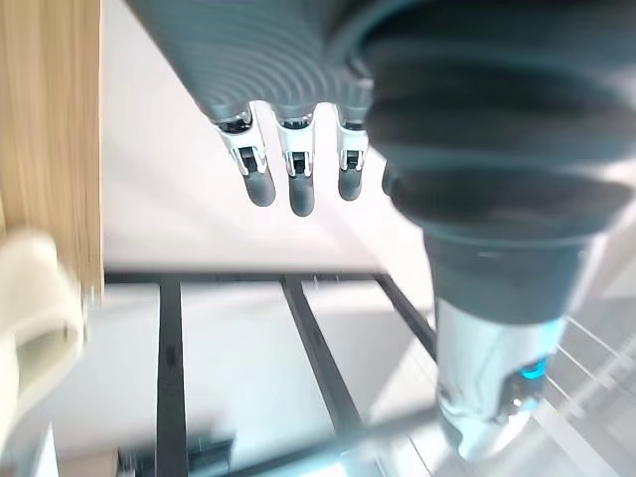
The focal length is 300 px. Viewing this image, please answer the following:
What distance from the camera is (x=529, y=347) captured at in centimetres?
6.2

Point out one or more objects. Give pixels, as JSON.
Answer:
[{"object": "cream slipper", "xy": [35, 317]}]

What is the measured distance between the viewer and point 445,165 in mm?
48

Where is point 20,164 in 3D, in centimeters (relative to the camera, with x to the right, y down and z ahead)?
(-24.6, -6.5, 24.0)

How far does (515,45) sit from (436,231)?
0.093ft

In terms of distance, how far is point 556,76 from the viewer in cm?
3.8

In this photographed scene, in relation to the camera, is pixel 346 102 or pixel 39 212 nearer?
pixel 346 102

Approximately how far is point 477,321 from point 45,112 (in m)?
0.322

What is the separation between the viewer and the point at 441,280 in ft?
0.206

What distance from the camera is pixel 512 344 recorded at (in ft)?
0.202

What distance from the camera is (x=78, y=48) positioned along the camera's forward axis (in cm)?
21.9

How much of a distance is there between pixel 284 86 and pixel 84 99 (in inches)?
10.49

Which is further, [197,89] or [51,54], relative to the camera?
[51,54]

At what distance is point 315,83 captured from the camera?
59mm

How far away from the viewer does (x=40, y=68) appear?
8.46 inches

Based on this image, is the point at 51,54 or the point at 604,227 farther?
the point at 51,54

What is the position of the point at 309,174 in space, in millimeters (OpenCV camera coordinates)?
(-9, -38, 160)

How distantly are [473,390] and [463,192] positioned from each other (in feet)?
0.170
